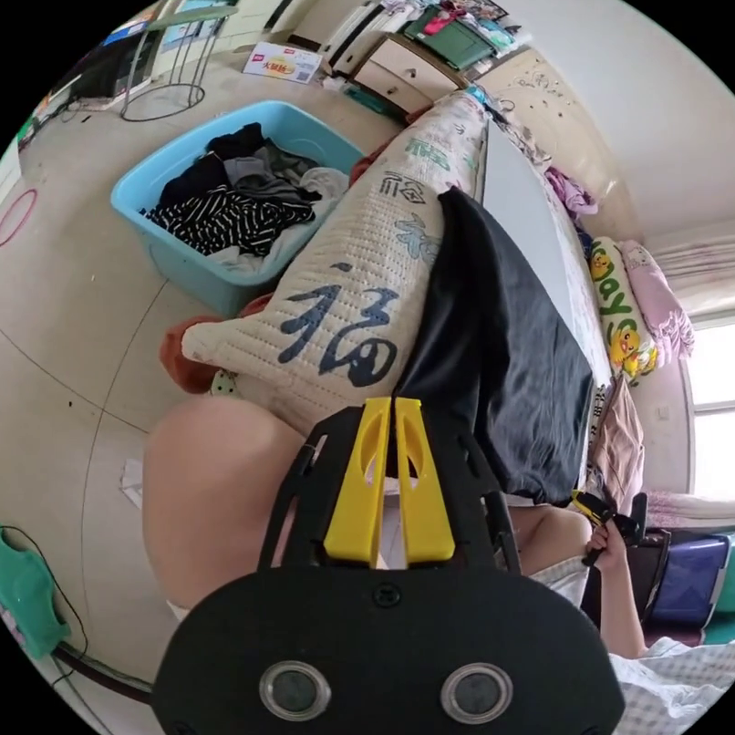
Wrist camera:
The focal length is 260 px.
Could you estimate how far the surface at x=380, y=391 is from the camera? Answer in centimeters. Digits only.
21.8
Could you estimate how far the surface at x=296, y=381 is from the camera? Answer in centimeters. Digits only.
20.4
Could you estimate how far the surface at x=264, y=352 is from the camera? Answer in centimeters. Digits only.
20.3
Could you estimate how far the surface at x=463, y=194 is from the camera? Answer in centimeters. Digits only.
31.2
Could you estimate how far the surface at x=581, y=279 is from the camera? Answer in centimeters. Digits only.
96.6
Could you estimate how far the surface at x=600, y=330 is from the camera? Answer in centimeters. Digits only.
107.6
